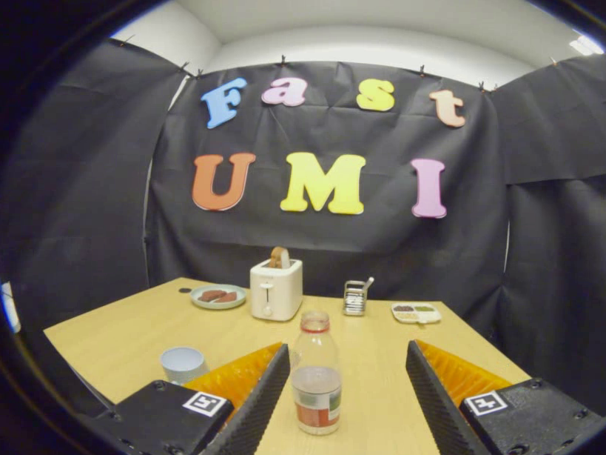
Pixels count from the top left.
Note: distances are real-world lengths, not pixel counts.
Between pixel (408, 420) and pixel (527, 251), the distance is 36.9 inches.
Pixel (426, 124) has a depth from the camera of 37.8 inches.
Along the camera's viewing axis, pixel (430, 162) is 36.2 inches out.
